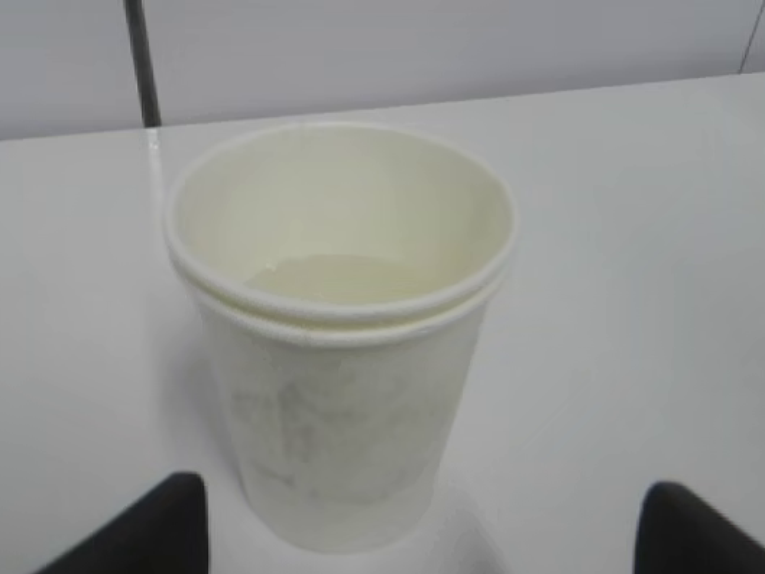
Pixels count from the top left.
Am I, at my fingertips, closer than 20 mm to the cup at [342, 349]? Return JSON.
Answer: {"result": false}
